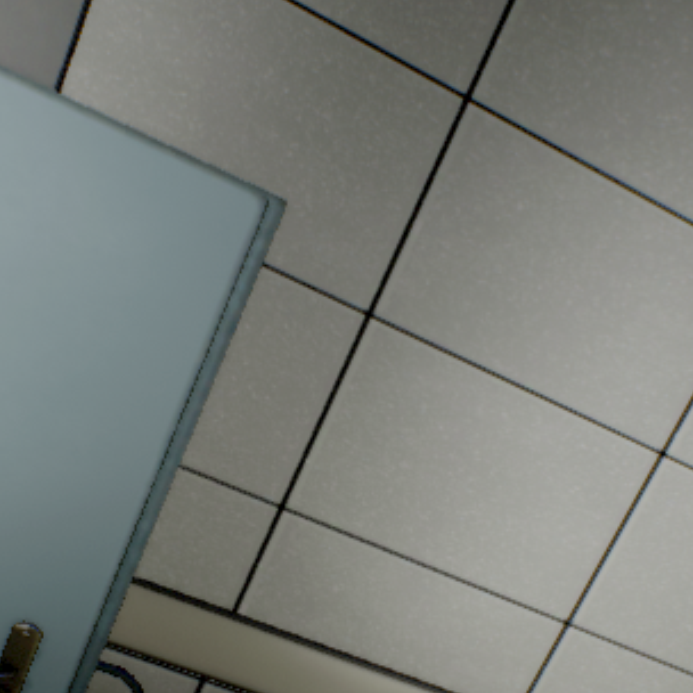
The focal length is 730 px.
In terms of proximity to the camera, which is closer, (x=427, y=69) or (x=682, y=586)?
(x=427, y=69)

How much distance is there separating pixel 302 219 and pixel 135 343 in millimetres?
474

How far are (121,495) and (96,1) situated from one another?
0.98 meters

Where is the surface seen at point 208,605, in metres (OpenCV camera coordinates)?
(-0.33, 0.62, 1.63)

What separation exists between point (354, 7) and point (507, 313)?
71cm

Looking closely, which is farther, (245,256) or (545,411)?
(545,411)

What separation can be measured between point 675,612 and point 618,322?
78cm

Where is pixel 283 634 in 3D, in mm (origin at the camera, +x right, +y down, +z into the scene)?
(-152, 700, 1658)

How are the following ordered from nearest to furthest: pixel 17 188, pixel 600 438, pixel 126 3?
1. pixel 17 188
2. pixel 126 3
3. pixel 600 438

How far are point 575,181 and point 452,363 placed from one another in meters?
0.47

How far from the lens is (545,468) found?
179cm

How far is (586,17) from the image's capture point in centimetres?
175

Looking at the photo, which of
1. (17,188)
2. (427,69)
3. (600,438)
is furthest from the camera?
(600,438)

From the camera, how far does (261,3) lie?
5.34 feet

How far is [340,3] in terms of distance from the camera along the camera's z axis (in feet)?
5.44

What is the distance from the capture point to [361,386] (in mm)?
1705

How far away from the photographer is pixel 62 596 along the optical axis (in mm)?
1399

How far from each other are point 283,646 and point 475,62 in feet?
4.47

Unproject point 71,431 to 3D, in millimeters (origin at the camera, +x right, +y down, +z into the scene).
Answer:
(-544, 174, 1399)

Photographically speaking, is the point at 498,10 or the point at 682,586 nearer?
the point at 498,10

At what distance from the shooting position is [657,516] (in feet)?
6.08

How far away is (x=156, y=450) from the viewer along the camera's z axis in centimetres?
141

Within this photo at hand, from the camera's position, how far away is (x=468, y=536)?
177 cm
